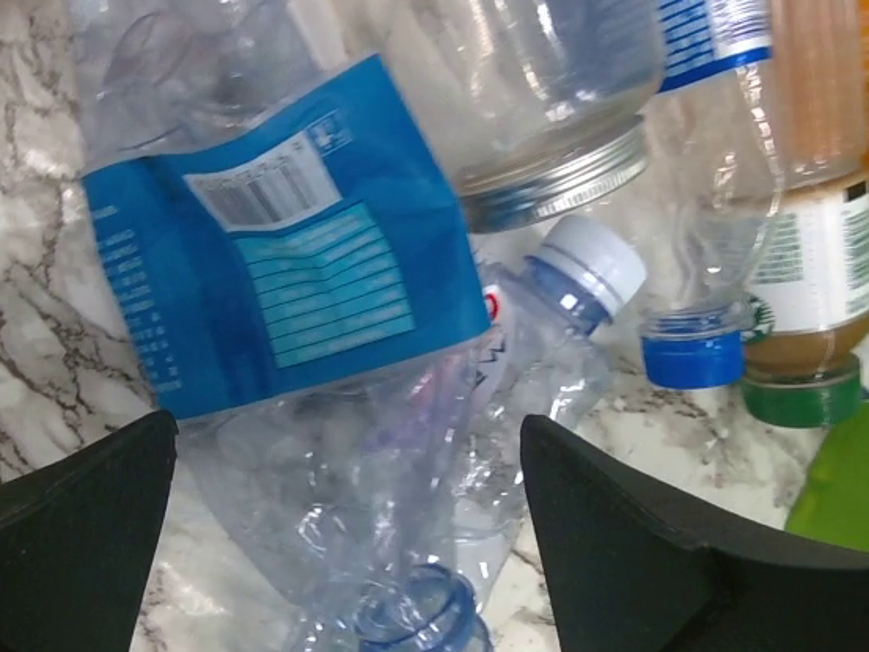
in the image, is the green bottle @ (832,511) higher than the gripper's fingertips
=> No.
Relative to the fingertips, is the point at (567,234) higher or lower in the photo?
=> Higher.
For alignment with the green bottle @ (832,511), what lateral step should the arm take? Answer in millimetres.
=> 219 mm to the right.
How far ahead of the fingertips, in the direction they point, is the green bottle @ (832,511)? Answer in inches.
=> 1.7 in.
